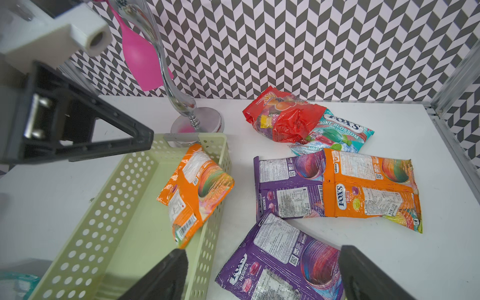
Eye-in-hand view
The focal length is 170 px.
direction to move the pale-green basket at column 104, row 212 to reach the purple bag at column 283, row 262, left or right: right
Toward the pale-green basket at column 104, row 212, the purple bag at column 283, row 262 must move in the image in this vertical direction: up.
